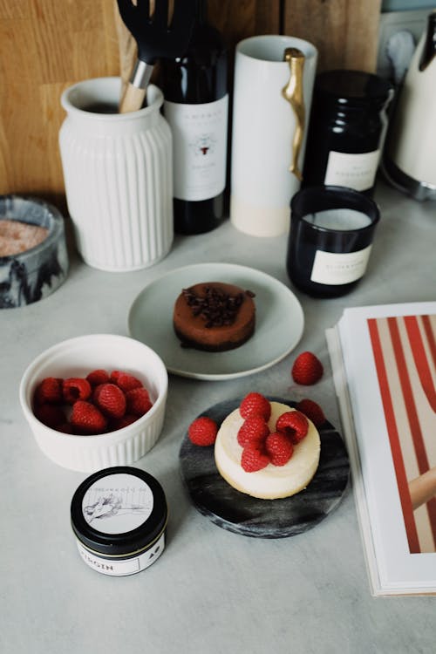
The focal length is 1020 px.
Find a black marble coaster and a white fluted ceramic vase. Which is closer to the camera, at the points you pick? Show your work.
Black marble coaster: at (263, 511), depth ~ 80.0 cm
White fluted ceramic vase: at (117, 177), depth ~ 95.8 cm
Compare the depths: 80.0 < 95.8
Answer: black marble coaster
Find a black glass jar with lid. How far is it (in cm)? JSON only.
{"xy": [346, 129], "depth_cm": 102.2}
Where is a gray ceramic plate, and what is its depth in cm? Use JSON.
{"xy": [233, 361], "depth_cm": 93.2}
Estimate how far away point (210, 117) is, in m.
1.00
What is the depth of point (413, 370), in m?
0.88
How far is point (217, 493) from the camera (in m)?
0.81
